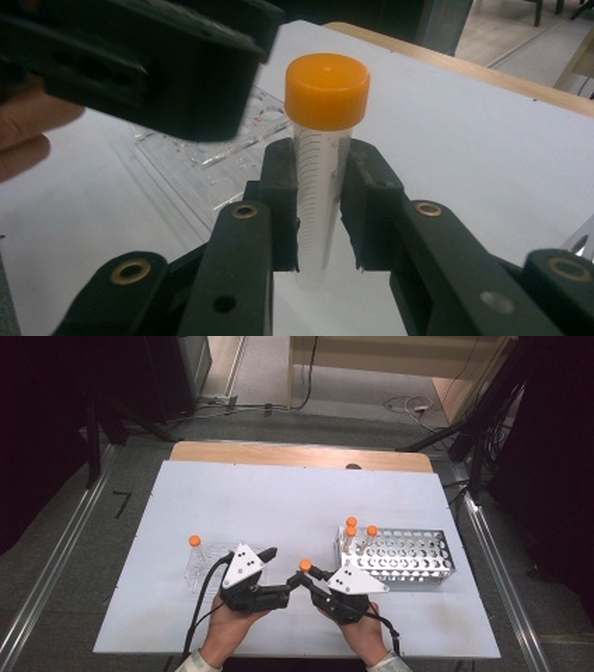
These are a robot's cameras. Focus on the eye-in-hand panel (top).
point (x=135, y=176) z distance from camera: 0.262 m
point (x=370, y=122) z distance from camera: 0.324 m
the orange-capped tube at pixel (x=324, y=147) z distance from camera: 0.073 m
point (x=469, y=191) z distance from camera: 0.251 m
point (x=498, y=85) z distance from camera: 0.424 m
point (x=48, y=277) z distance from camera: 0.194 m
